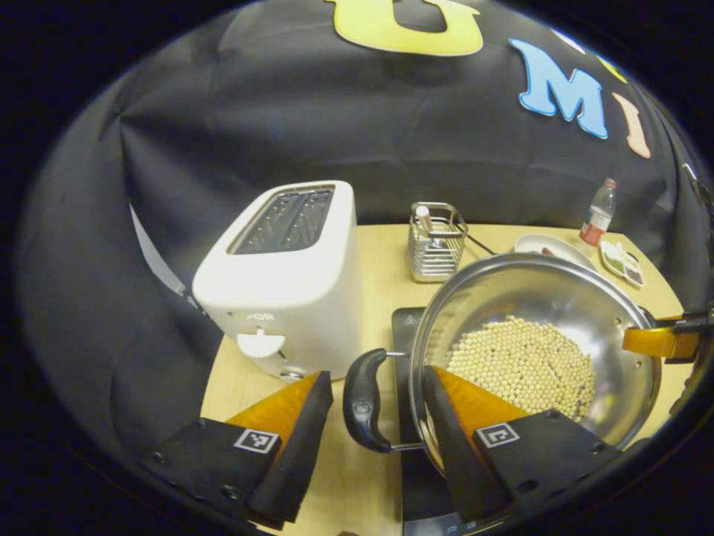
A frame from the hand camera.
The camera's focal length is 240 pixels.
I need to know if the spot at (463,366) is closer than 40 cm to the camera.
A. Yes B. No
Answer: A.
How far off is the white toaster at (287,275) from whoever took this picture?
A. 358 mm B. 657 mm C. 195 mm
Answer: C.
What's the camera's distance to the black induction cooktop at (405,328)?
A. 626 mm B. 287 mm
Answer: B.
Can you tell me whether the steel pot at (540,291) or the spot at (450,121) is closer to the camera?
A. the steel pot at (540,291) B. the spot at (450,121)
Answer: A.
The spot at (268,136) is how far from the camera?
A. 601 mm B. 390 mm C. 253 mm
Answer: B.
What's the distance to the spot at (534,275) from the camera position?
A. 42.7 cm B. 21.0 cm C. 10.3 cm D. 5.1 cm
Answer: B.
